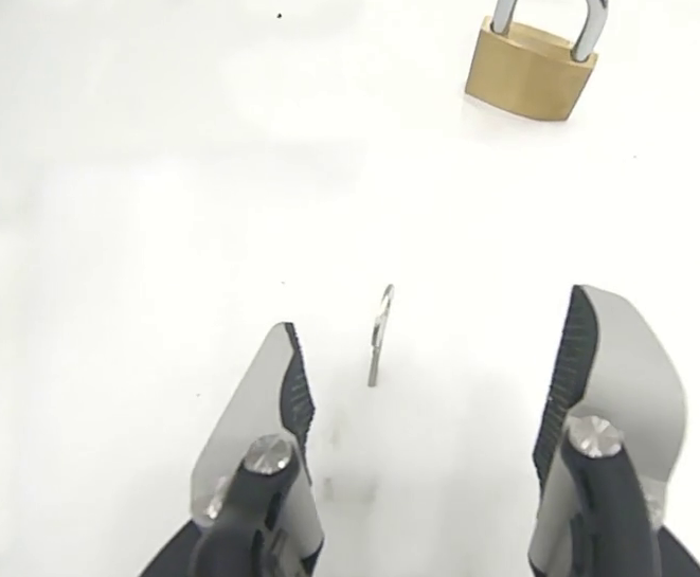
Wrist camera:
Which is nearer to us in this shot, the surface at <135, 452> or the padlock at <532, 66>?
surface at <135, 452>
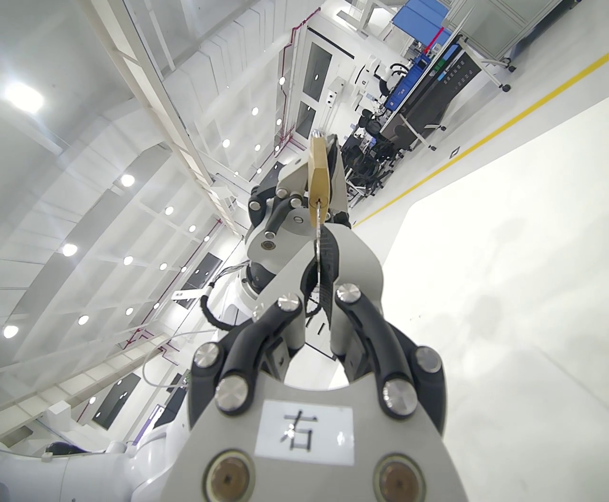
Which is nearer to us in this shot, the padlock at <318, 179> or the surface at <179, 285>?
padlock at <318, 179>
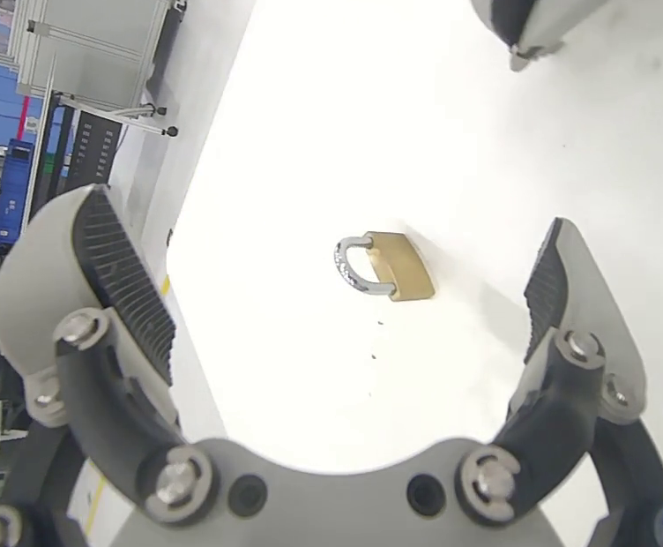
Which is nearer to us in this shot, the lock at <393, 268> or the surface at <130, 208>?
lock at <393, 268>
